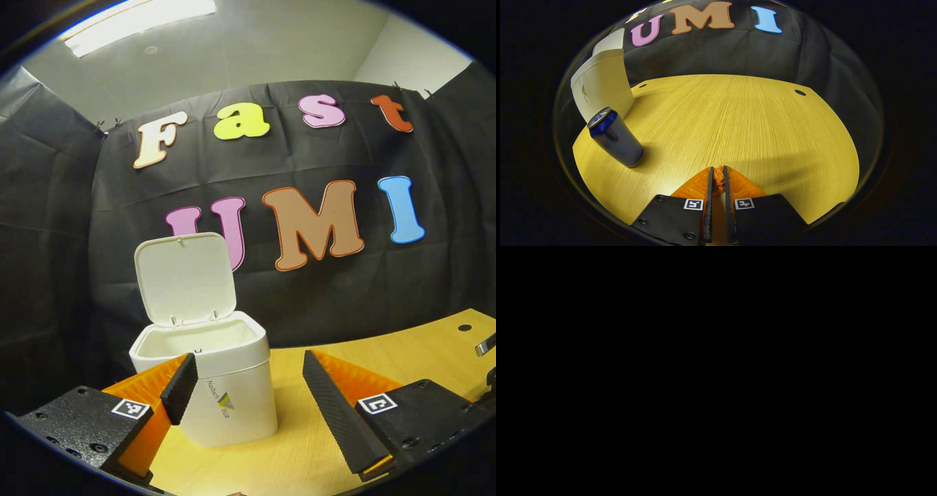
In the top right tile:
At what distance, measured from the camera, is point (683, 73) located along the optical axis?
0.599 m

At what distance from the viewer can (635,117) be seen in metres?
0.279

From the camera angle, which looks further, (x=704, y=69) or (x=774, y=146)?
(x=704, y=69)

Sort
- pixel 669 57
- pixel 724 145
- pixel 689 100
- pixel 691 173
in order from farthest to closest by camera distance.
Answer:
pixel 669 57
pixel 689 100
pixel 724 145
pixel 691 173

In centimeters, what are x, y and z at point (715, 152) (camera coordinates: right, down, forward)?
(0.1, 3.5, 18.5)

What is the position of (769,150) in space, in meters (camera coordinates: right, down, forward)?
(0.097, 0.034, 0.181)

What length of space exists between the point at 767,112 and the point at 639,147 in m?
0.303

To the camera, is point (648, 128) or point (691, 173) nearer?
point (691, 173)

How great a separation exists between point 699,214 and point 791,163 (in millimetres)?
176

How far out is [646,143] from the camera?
20.2 centimetres

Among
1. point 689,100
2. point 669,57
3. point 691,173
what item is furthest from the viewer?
point 669,57

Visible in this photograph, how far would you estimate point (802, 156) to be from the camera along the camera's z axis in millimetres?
165

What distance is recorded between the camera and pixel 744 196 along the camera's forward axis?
84 mm

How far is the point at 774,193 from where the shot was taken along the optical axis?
124 millimetres

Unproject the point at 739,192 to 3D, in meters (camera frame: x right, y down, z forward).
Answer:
(0.022, 0.062, 0.091)

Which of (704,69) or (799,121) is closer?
(799,121)

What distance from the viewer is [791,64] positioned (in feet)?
1.402

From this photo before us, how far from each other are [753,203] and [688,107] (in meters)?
0.285

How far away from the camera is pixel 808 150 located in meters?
0.172

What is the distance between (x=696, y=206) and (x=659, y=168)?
0.410ft

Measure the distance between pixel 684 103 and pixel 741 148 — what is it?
0.225m

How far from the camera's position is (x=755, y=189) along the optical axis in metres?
0.093

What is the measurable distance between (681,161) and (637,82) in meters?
0.858
